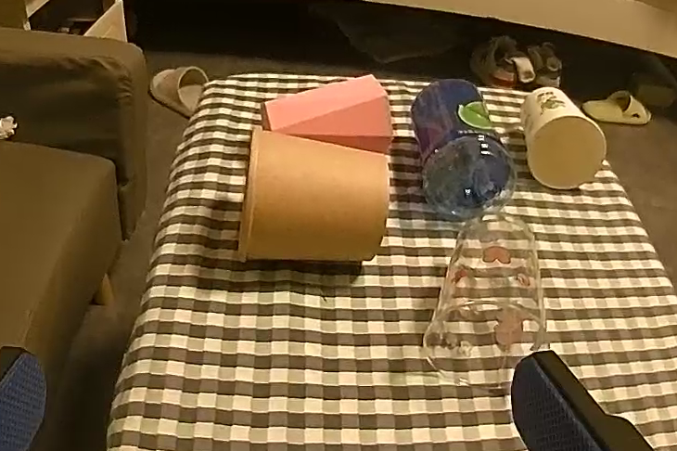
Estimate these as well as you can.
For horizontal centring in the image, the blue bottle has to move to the left.
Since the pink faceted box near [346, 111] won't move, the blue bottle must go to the left in the image to meet it.
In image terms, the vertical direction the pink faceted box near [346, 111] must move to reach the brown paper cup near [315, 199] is down.
